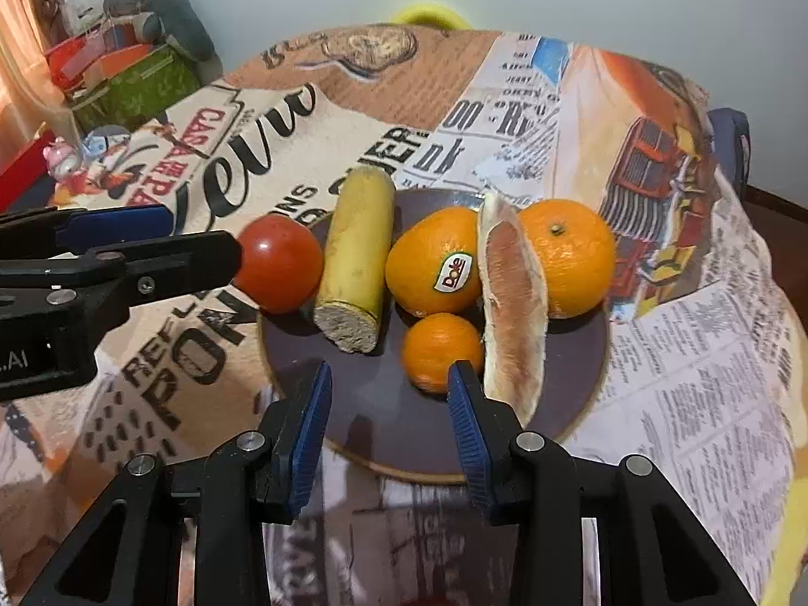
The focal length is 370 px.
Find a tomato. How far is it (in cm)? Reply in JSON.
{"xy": [282, 266], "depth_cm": 16.8}
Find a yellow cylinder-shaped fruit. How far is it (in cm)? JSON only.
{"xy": [359, 237], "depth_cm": 19.3}
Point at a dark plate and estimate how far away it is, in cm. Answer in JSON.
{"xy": [385, 424], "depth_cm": 16.2}
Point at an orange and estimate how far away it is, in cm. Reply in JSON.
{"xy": [572, 242], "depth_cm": 16.7}
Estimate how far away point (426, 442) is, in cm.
15.4
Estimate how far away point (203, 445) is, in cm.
16.7
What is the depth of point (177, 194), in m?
0.279
